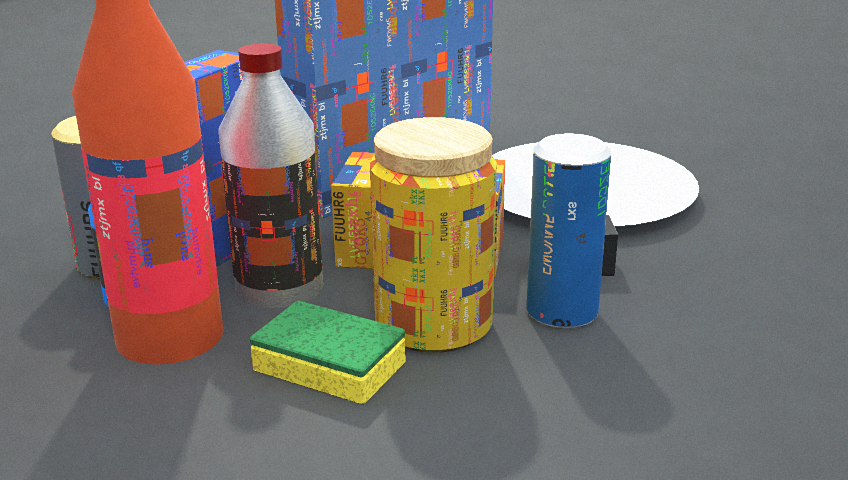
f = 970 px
(1) The can @ 567,229 from the sponge @ 329,351, distance (cm)? Reply in plain English.
Solution: Looks like 18.2 cm.
(2) The bottle @ 270,186 from the jar @ 434,231, distance (cm)? Reply in plain English.
Solution: Looks like 13.6 cm.
(3) The point at 271,357 from the point at 39,28, distance (cm)? Reply in plain English.
Solution: Looks like 110.6 cm.
(4) The point at 241,237 from the point at 444,37, distance (cm)? Reply in plain English.
Solution: Looks like 31.3 cm.
(5) The point at 329,398 from the point at 489,148, distance (cm)? Reply in plain English.
Solution: Looks like 19.3 cm.
(6) What is the distance between the camera and the can @ 567,229 (cm)? Reply in plain English.
Solution: Its depth is about 66.5 cm.
